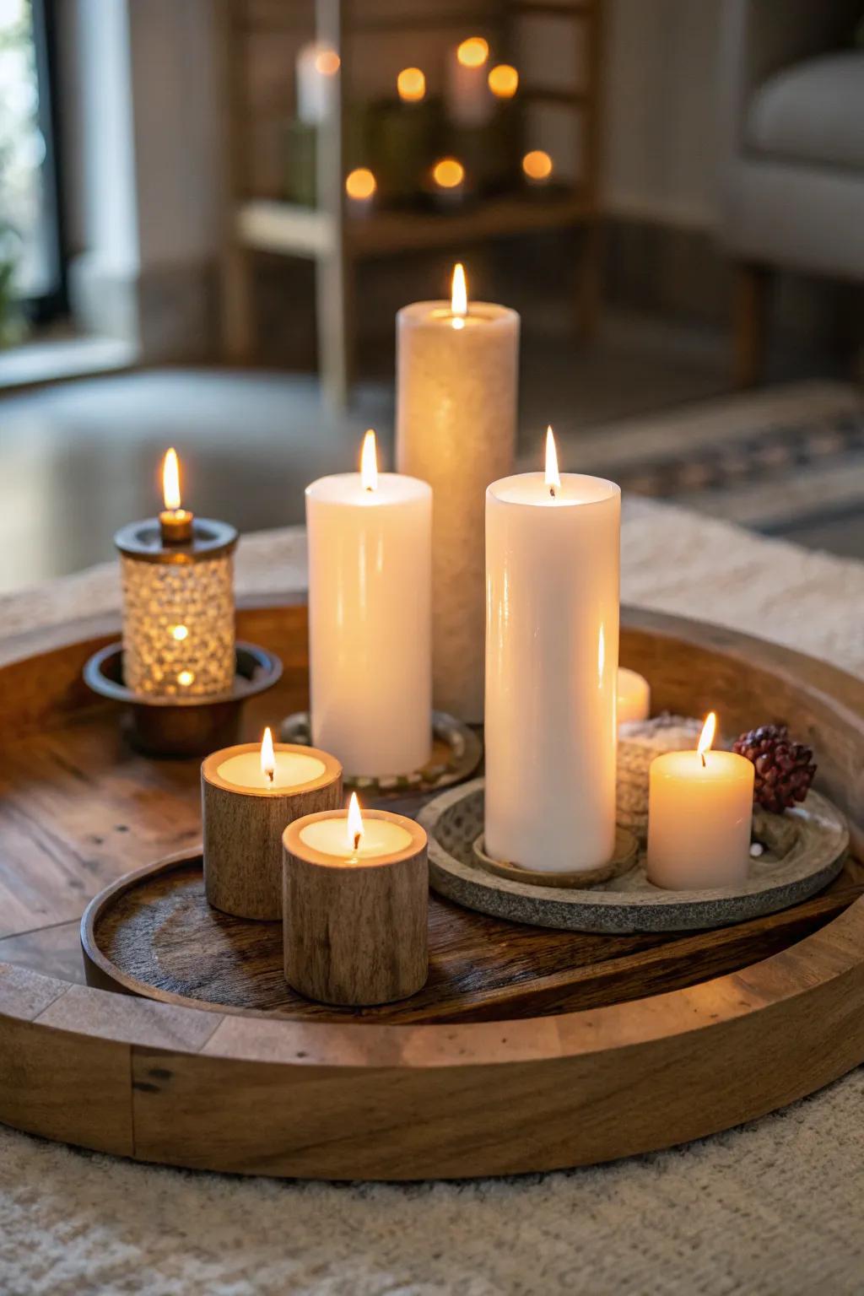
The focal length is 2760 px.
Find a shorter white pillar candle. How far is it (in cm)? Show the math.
Location: (370, 617)
Opposite edges: (368, 433), (375, 775)
Apparent span = sqrt((375 - 368)^2 + (775 - 433)^2) = 342 px
Real span: about 19.7 cm
Distance = focal length * real span / apparent span = 2760 * 19.7 / 342 = 159.0 cm
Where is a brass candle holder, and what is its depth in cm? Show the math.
Location: (180, 634)
Opposite edges: (170, 450), (186, 753)
Apparent span = sqrt((186 - 170)^2 + (753 - 450)^2) = 303 px
Real span: about 18.4 cm
Distance = focal length * real span / apparent span = 2760 * 18.4 / 303 = 167.6 cm
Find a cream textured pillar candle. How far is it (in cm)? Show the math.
Location: (459, 466)
Opposite edges: (459, 267), (462, 718)
Apparent span = sqrt((462 - 459)^2 + (718 - 267)^2) = 451 px
Real span: about 27.4 cm
Distance = focal length * real span / apparent span = 2760 * 27.4 / 451 = 167.7 cm
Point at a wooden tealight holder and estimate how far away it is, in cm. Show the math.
Location: (355, 919)
Opposite edges: (358, 1005), (363, 812)
Apparent span = sqrt((363 - 358)^2 + (1005 - 812)^2) = 193 px
Real span: about 9.6 cm
Distance = focal length * real span / apparent span = 2760 * 9.6 / 193 = 137.3 cm
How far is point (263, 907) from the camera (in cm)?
145.5
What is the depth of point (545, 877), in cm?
147.5
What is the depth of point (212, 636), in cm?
168.2
